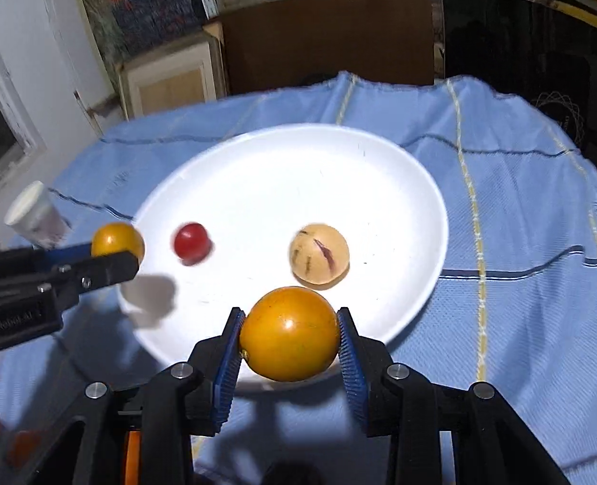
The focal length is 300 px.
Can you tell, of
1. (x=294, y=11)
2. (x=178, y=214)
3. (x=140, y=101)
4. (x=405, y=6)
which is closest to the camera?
(x=178, y=214)

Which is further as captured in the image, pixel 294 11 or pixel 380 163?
pixel 294 11

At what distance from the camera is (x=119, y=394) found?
6.5cm

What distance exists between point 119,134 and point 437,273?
628 mm

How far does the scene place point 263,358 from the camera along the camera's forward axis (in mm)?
94

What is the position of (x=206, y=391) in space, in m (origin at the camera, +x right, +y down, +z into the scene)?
(-0.024, 0.039, 0.068)

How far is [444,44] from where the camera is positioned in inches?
29.09

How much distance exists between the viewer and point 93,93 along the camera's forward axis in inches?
42.69

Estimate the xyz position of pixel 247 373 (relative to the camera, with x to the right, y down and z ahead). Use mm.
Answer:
(-27, 69, 142)

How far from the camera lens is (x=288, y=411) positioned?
154 mm

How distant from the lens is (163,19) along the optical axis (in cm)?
100.2

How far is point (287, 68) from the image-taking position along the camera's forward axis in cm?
102.5

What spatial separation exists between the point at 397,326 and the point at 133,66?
157.4 centimetres

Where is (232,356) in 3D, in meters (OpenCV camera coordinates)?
(-0.021, 0.037, 0.088)

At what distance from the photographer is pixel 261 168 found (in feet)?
0.953

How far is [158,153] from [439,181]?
0.387 m

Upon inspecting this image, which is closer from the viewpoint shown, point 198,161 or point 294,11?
point 198,161

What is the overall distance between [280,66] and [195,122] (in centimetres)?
77.8

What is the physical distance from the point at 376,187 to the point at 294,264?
0.353 feet

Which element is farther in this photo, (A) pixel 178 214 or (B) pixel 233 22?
(B) pixel 233 22

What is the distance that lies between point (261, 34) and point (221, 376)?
4.023ft

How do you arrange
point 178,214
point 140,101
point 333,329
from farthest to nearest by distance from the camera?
1. point 140,101
2. point 178,214
3. point 333,329

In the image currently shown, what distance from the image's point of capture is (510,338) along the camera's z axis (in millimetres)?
147
